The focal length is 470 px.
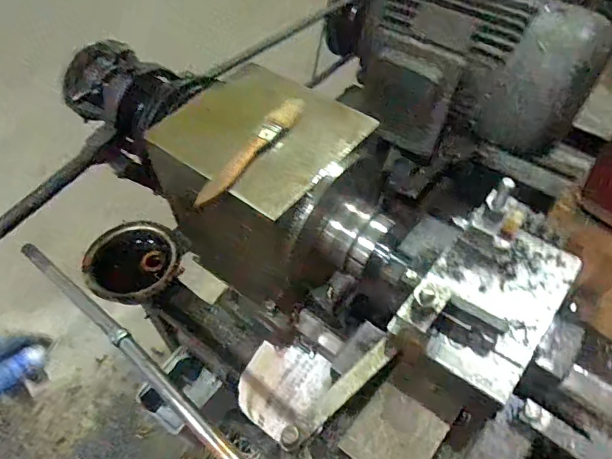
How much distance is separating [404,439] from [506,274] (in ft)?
0.607

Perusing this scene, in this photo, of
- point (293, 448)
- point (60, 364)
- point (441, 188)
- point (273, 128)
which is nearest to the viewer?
point (293, 448)

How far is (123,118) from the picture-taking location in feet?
1.819

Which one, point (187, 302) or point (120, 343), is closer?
point (120, 343)

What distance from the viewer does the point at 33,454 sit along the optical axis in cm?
128.7

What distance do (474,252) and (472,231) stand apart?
21 mm

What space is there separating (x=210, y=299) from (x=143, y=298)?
0.316 ft

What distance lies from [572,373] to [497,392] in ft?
0.427

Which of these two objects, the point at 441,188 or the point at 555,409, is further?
the point at 441,188

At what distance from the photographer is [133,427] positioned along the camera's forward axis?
124.9 cm

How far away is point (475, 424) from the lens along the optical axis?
1.385 ft

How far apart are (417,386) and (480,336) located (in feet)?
0.238

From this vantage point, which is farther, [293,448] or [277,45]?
[277,45]

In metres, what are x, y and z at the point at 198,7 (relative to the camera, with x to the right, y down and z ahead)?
(-0.187, -0.387, 0.820)

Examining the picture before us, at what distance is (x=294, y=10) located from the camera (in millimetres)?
906

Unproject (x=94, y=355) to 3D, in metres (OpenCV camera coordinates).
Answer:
(-0.632, 0.378, 1.379)

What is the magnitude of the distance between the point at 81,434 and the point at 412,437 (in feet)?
4.173

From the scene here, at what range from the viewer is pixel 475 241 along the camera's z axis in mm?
465

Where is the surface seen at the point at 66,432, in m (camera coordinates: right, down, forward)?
(-0.696, 0.589, 1.334)

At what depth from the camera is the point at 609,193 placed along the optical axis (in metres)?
0.508

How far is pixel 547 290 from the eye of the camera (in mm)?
447

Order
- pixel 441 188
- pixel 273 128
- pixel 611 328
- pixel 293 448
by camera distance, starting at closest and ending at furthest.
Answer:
pixel 293 448, pixel 273 128, pixel 611 328, pixel 441 188

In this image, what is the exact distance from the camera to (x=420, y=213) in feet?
2.323
